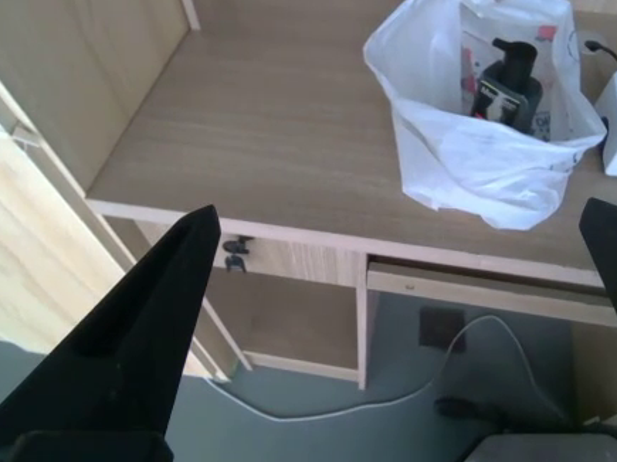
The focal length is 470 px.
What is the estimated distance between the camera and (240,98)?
621mm

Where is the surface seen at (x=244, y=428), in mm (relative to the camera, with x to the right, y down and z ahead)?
(-139, 436, 1053)

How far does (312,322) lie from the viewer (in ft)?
3.445

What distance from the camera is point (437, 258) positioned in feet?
1.574

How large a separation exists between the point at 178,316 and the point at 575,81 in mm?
542

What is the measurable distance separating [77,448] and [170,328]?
0.036 m

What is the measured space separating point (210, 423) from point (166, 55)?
776 mm

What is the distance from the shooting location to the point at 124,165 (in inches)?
22.27

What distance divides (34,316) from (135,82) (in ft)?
1.735

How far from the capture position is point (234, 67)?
25.85 inches

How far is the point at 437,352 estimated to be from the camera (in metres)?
1.099

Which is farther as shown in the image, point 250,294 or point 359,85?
point 250,294

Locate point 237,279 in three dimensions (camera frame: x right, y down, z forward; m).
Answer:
(-0.135, 0.095, 0.934)

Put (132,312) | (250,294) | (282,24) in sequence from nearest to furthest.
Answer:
(132,312) < (282,24) < (250,294)

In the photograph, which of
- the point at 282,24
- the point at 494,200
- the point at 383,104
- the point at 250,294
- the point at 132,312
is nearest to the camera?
the point at 132,312

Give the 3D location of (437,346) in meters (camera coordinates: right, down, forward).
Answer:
(0.309, 0.277, 1.106)

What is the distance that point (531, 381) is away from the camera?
1036 mm

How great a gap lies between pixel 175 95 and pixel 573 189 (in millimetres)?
501

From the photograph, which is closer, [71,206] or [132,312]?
[132,312]

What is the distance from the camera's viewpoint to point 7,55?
0.425m

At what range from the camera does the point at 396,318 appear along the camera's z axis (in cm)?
115.8

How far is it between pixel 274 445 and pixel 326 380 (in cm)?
17.8

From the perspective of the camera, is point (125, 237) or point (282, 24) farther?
point (282, 24)
